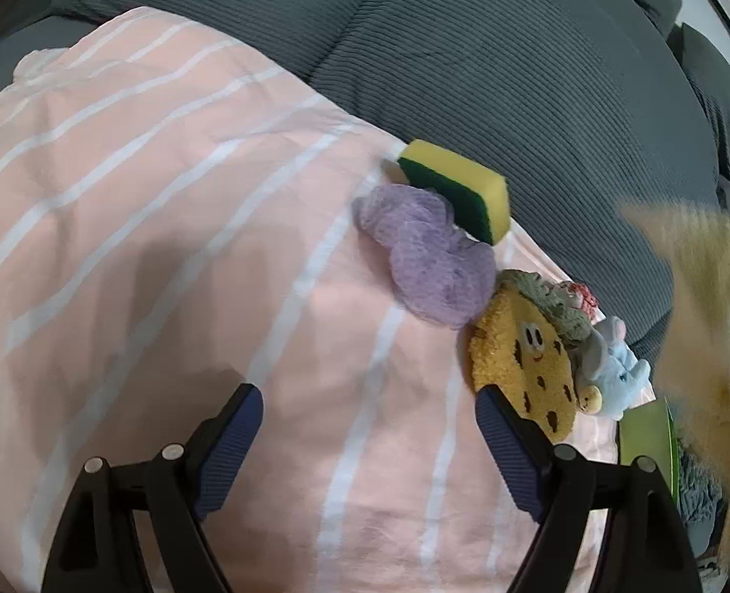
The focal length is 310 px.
> The spot at pixel 607,368 or the spot at pixel 423,550: which one is nearer the camera?
The spot at pixel 423,550
> The spot at pixel 231,505 or the spot at pixel 545,286: which one is nearer the camera?
The spot at pixel 231,505
> The spot at pixel 374,282 or the spot at pixel 260,97: which one is nearer the camera?
The spot at pixel 374,282
